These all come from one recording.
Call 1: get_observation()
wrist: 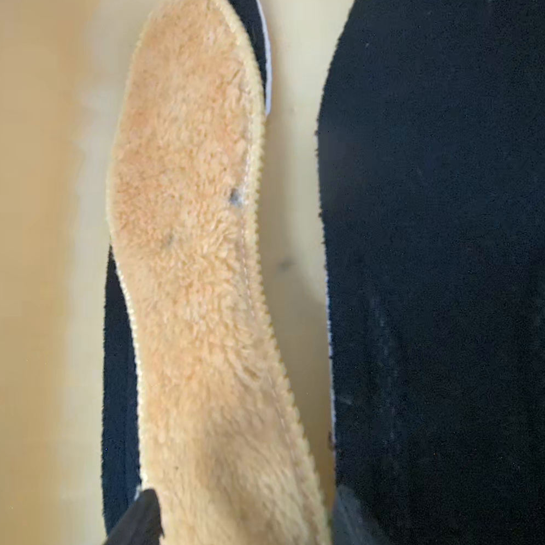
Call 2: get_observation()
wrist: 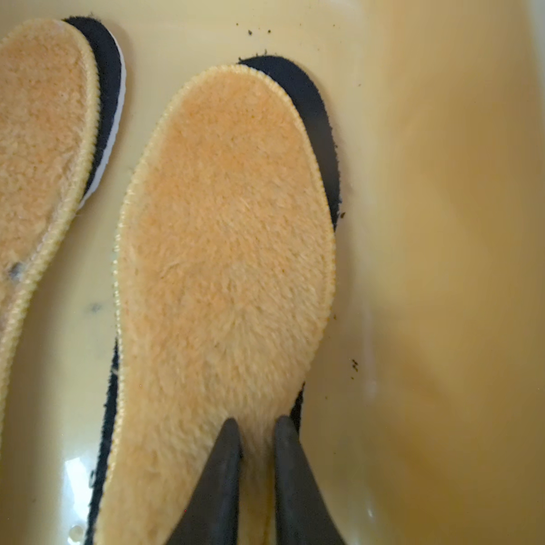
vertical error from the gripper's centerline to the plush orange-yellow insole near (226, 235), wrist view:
up by 5.1 centimeters
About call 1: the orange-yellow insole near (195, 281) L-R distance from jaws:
left by 1.6 centimeters
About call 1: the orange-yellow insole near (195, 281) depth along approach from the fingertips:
5.1 centimeters
